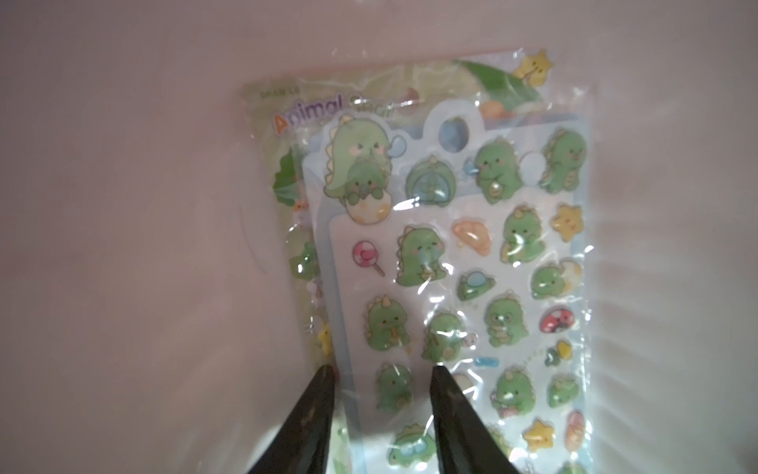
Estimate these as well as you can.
### Does reaching the stickers located at [471, 267] mean moving the hand left or right? Tell me briefly.
Should be right.

### what depth is the stickers located at [471, 267] at
Give it in centimeters. Tell me briefly.
Somewhere near 9.9 centimetres.

